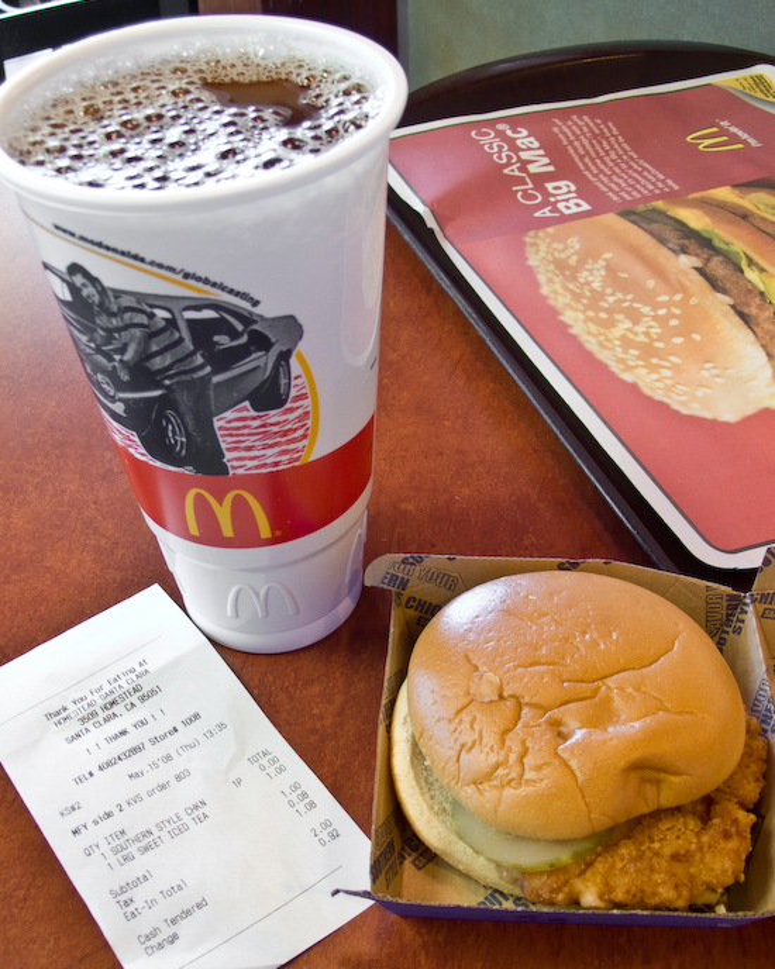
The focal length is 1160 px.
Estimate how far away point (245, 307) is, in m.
0.304
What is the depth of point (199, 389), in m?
0.317
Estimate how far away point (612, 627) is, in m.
0.358
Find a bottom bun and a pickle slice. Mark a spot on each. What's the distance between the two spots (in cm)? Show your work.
Bottom bun: pixel (433, 803), depth ~ 35.1 cm
Pickle slice: pixel (520, 845), depth ~ 33.5 cm
Gap across the image ~ 2.6 cm
Depth gap = 35.1 - 33.5 = 1.6 cm
Distance = sqrt(gap across the image**2 + depth gap**2) = sqrt(2.6**2 + 1.6**2) = 3.1 cm
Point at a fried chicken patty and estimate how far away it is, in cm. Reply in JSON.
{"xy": [665, 849], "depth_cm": 33.5}
